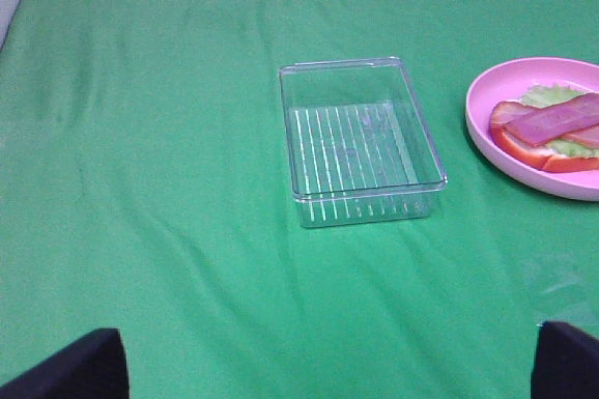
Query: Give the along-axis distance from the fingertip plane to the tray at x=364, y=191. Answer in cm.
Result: 30.8
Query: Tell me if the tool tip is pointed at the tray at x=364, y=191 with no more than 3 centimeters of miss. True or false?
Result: False.
